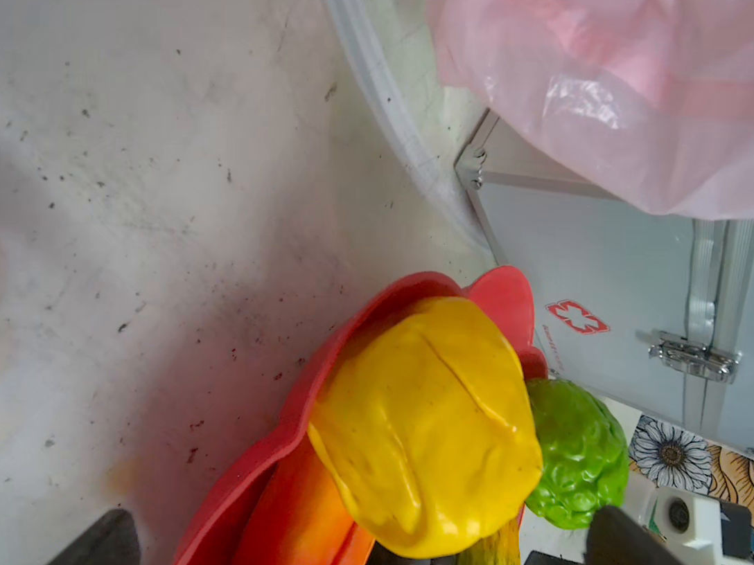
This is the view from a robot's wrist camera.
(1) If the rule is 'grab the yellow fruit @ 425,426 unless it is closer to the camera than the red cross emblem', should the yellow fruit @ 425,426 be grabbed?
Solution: no
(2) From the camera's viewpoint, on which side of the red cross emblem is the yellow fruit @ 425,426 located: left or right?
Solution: left
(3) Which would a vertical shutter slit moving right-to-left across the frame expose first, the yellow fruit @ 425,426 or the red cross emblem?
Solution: the red cross emblem
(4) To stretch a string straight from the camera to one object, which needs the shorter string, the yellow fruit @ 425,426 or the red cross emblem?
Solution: the yellow fruit
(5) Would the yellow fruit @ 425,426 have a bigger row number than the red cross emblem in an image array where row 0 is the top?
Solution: yes
